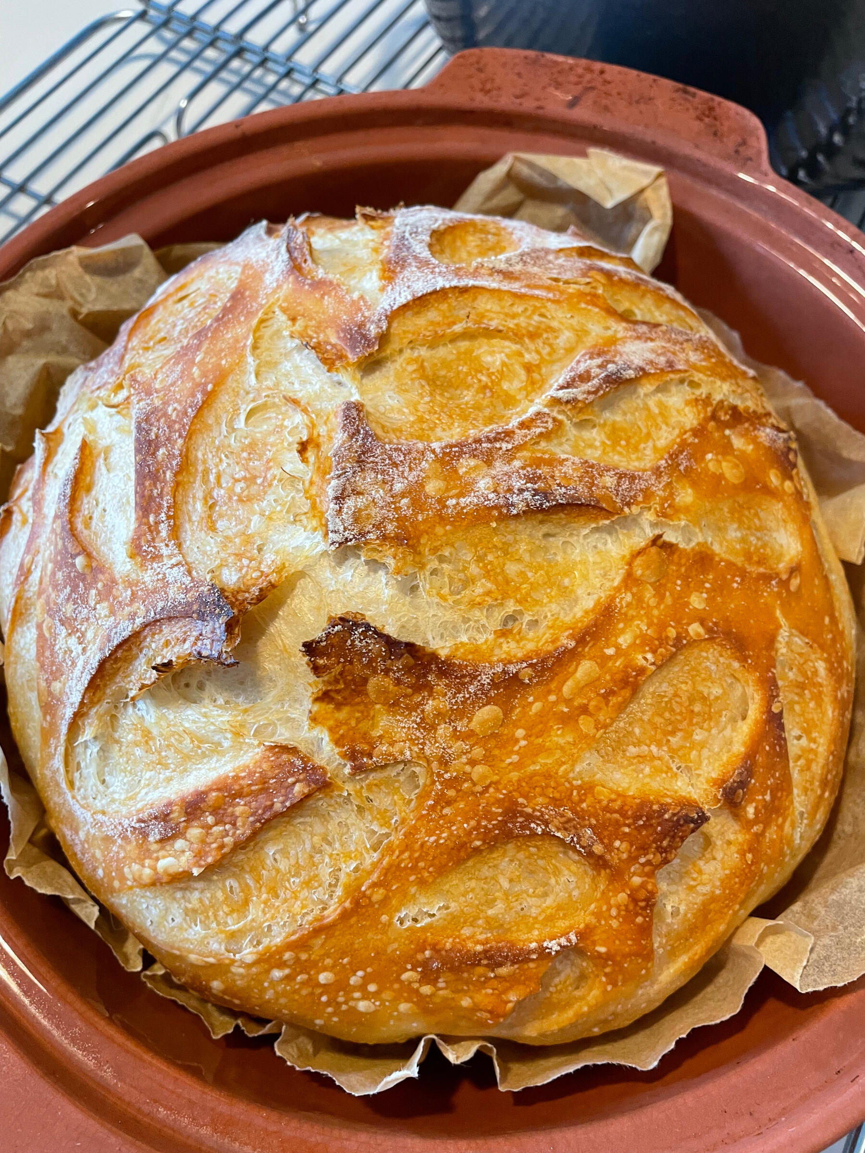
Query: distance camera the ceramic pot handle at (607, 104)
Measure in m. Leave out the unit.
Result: 0.368
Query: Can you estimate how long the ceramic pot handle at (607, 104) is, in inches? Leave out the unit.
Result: 3.9
